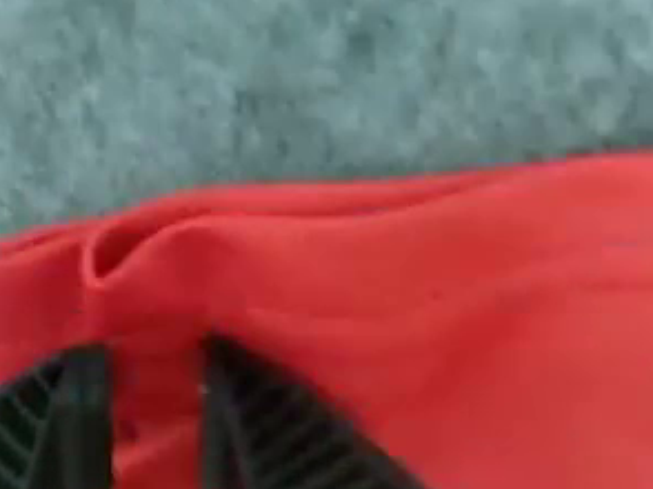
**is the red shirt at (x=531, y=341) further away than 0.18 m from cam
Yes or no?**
no

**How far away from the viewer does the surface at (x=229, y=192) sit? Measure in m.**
0.12 m

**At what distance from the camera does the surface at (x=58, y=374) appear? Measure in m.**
0.12 m

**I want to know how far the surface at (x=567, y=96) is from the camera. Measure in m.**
0.12 m

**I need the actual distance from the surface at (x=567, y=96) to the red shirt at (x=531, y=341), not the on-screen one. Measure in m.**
0.03 m

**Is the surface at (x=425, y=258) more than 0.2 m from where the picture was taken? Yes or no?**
no

